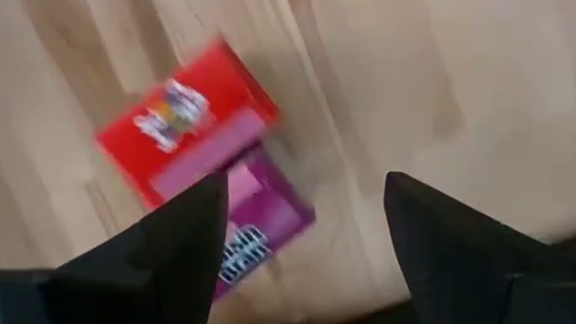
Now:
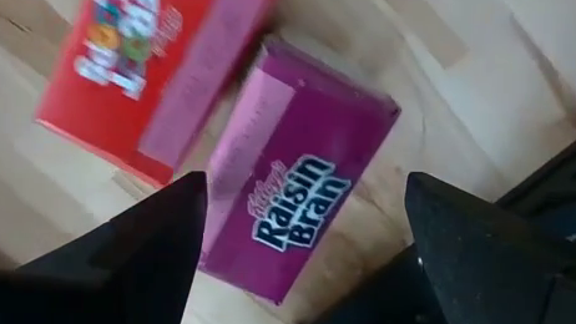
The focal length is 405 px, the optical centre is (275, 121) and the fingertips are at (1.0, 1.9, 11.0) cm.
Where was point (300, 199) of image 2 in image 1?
[237, 250]
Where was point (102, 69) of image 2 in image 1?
[153, 127]
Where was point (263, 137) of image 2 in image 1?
[232, 207]
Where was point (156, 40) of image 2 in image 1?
[194, 125]
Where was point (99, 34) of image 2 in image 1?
[161, 108]
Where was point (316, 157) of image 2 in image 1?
[256, 228]
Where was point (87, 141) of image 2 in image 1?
[123, 166]
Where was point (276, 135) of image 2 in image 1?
[239, 207]
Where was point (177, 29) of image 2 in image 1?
[209, 124]
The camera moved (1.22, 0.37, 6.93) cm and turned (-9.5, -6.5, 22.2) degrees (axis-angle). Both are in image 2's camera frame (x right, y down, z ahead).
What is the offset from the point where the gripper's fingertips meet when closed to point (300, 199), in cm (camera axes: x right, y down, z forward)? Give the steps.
Same point in image 1: (237, 250)
Lens distortion: small
With the camera's turn undone = (237, 250) rotated by (9.5, 6.5, -22.2) degrees = (320, 177)
Parallax in y = 177 − 199 = -22 px
Pixels from centre = 177 − 121 = 56 px
Depth = (focal length × move down − pixels from centre × move ahead) / parallax = (405 × 0.37 − 56 × 6.93) / (-22) = (149.85 − 388.08) / (-22) = -238.23 / (-22) = 10.8 cm
Right of the camera = (x − centre x) × depth / focal length = (300 − 275) × 10.8 / 405 = 0.7 cm
Down from the camera = (y − centre y) × depth / focal length = (199 − 121) × 10.8 / 405 = 2.1 cm
Offset = (right, down, depth) − fingertips = (0.7, 2.1, 10.8) − (1.0, 1.9, 11.0) = (-0.3, 0.2, -0.2) cm
Would the fingertips close on that exact spot? yes
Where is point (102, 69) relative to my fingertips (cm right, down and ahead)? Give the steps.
Same point in image 1: (153, 127)
Lens distortion: small
With the camera's turn undone = (153, 127) rotated by (9.5, 6.5, -22.2) degrees = (199, 98)
Parallax in x = 199 − 102 = 97 px
Pixels from centre = 199 − 275 = -76 px
Depth = (focal length × move right − pixels from centre × move ahead) / parallax = (405 × 1.22 − (-76) × 6.93) / 97 = (494.1 − (-526.68)) / 97 = 1020.78 / 97 = 10.5 cm
Right of the camera = (x − centre x) × depth / focal length = (102 − 275) × 10.5 / 405 = -4.5 cm
Down from the camera = (y − centre y) × depth / focal length = (69 − 121) × 10.5 / 405 = -1.3 cm
Offset = (right, down, depth) − fingertips = (-4.5, -1.3, 10.5) − (1.0, 1.9, 11.0) = (-5.5, -3.2, -0.5) cm
Would the fingertips close on that exact spot? no
